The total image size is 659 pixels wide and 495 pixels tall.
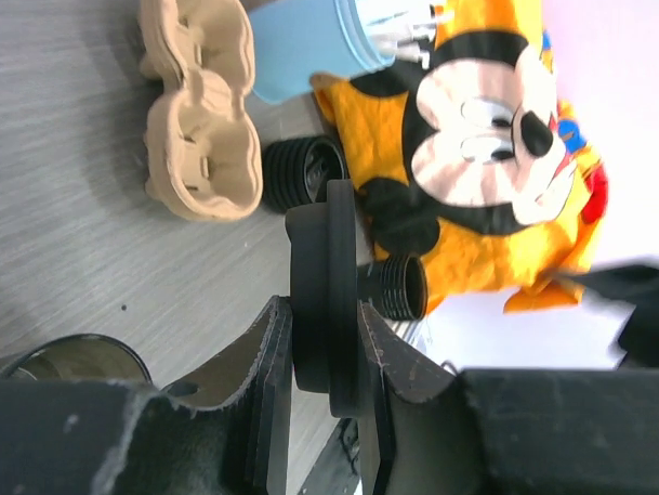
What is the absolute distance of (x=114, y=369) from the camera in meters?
0.255

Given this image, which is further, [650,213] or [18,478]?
[650,213]

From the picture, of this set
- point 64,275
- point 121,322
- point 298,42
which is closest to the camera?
point 64,275

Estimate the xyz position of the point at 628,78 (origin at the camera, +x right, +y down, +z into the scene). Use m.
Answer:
(0.421, -0.238, 0.592)

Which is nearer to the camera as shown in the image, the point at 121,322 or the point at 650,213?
the point at 121,322

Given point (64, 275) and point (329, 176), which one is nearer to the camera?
point (64, 275)

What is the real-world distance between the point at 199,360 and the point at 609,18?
0.679 meters

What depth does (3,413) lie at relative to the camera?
0.105ft

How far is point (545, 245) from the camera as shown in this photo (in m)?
0.617

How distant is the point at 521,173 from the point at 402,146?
165 millimetres

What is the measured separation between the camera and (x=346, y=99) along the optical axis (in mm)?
586

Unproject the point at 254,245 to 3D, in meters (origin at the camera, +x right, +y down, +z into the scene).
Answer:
(-0.084, -0.002, 0.480)

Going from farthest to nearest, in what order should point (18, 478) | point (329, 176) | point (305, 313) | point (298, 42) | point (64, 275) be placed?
point (329, 176)
point (298, 42)
point (64, 275)
point (305, 313)
point (18, 478)

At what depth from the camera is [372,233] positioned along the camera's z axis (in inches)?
27.83

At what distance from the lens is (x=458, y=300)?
884 millimetres

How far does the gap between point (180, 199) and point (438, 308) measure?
704 mm

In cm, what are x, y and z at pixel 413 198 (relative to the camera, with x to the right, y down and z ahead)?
(12.2, -7.0, 61.6)

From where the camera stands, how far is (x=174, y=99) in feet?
1.059

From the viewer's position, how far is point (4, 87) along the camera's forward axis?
11.21 inches

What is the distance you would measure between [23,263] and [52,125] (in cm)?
10.3

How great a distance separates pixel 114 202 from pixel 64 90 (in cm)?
8.8

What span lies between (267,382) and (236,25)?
40.8 cm

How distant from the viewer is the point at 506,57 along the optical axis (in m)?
0.526
